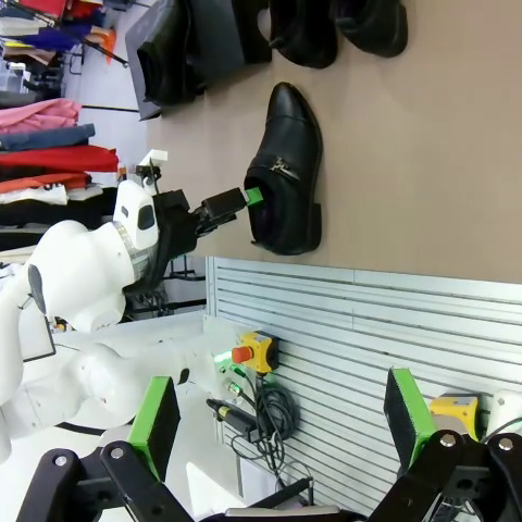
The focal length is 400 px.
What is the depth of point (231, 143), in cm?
74.8
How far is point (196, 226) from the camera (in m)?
0.536
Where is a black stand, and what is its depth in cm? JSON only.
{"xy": [225, 44], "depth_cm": 61.3}
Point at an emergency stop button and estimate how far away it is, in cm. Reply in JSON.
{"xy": [246, 355], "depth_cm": 87.8}
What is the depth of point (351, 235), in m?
0.555
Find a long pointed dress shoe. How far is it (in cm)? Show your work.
Position in the image: (284, 173)
Endpoints: (248, 168), (319, 169)
Apparent span = √((319 - 248)² + (169 - 168)²) = 71 px
Physical span ≈ 10.3 cm
Depth = focal length × physical span / apparent span = 400 × 10.3 / 71 = 58.0 cm
